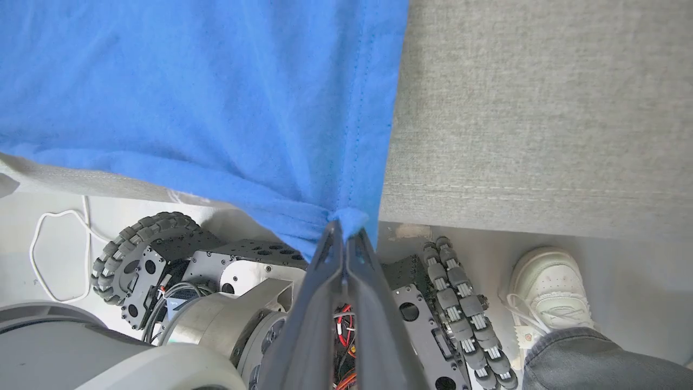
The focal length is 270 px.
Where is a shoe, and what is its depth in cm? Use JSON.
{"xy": [547, 305], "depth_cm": 34.3}
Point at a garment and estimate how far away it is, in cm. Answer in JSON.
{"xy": [576, 359], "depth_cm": 25.5}
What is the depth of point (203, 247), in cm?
48.4
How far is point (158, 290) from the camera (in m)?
0.444
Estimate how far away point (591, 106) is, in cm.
10.4
